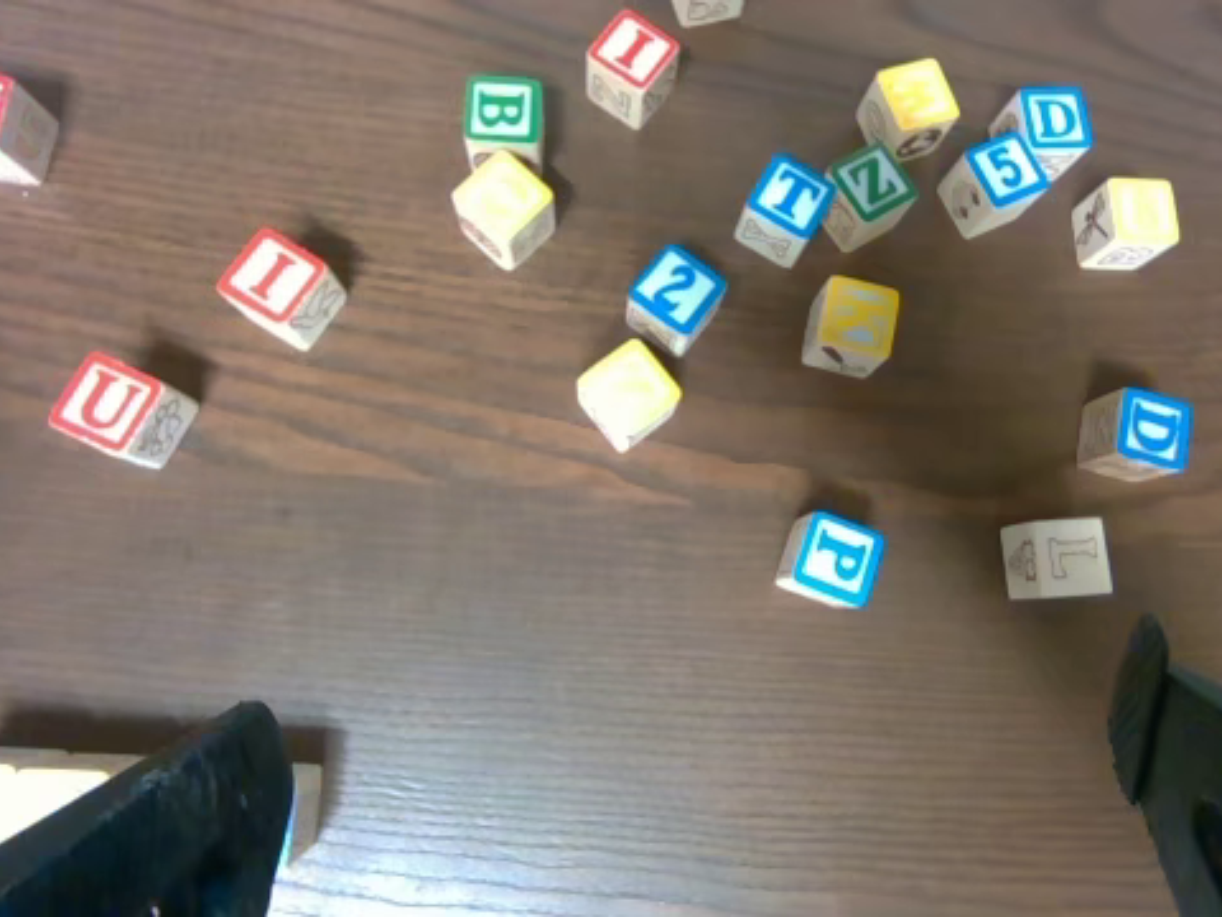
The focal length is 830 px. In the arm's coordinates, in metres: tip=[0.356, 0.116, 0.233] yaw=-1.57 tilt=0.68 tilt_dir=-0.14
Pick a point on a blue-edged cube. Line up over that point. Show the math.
Blue-edged cube: pixel (833, 548)
Going straight down, the gripper lands at: (616, 691)
Gap right in the image ≈ 0.080 m
Gap up in the image ≈ 0.054 m
Image right, in the arm's axes = (cos(yaw), sin(yaw)) = (cos(-1.57), sin(-1.57)) = (0.001, -1.000)
Image up, in the arm's axes = (-sin(yaw), cos(yaw)) = (1.000, 0.001)
Move = gap right × image right + gap up × image up = 0.080 × (0.001, -1.000) + 0.054 × (1.000, 0.001) = (0.054, -0.080) m
Goal = tip + move = (0.356, 0.116) + (0.054, -0.080) = (0.410, 0.036) m
Distance to move = √(0.054² + (-0.080)²) = 0.097 m
Lined up before the move (within 0.02 m)? 0.097 ≥ 0.02, so no
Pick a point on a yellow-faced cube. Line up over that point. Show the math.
Yellow-faced cube: pixel (630, 393)
Going straight down, the gripper lands at: (616, 691)
Gap right in the image ≈ 0.001 m
Gap up in the image ≈ 0.112 m
Image right, in the arm's axes = (cos(yaw), sin(yaw)) = (cos(-1.57), sin(-1.57)) = (0.001, -1.000)
Image up, in the arm's axes = (-sin(yaw), cos(yaw)) = (1.000, 0.001)
Move = gap right × image right + gap up × image up = 0.001 × (0.001, -1.000) + 0.112 × (1.000, 0.001) = (0.112, -0.001) m
Goal = tip + move = (0.356, 0.116) + (0.112, -0.001) = (0.468, 0.115) m
Distance to move = √(0.112² + (-0.001)²) = 0.112 m
Lined up before the move (within 0.02 m)? 0.112 ≥ 0.02, so no
